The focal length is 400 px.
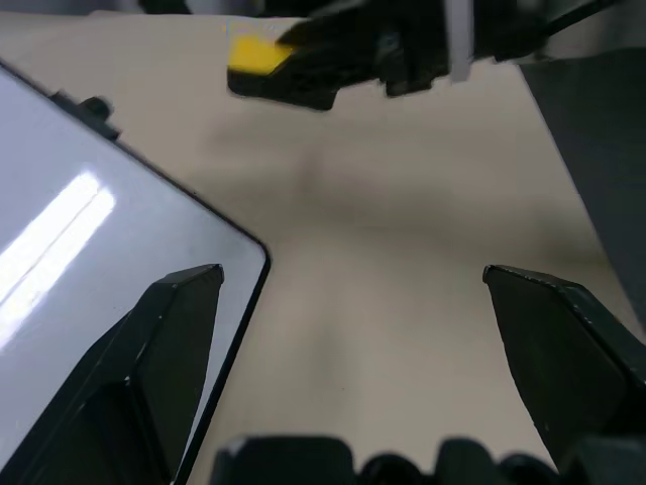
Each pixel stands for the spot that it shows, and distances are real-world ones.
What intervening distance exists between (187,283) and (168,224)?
0.139m

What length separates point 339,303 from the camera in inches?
8.98

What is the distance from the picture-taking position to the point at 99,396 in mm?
58

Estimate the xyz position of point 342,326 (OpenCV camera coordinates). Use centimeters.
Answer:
(1.1, 4.5, 21.8)

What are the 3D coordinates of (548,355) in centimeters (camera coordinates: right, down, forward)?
(4.4, 2.2, 7.7)

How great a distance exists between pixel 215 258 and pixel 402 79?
0.434 feet

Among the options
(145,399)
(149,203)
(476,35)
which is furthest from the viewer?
(149,203)

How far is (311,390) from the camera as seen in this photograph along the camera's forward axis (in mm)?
193

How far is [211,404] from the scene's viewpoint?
0.593 ft

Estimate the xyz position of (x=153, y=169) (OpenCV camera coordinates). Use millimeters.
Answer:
(-94, -42, 222)

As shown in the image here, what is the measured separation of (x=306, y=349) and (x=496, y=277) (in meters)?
0.128

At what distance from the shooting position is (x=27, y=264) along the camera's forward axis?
159 mm

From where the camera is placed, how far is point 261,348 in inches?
8.11

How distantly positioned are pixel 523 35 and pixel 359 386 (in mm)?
178

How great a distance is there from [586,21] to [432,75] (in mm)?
65

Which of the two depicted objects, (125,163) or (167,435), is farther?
(125,163)

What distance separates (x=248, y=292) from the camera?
0.221 meters

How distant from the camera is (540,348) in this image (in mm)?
80

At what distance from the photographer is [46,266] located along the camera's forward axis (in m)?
0.163

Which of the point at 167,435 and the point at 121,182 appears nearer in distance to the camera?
the point at 167,435

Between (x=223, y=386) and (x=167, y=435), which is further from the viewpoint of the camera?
(x=223, y=386)

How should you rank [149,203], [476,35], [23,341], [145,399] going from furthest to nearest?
1. [149,203]
2. [476,35]
3. [23,341]
4. [145,399]

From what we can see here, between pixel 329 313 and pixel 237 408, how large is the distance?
6.9cm
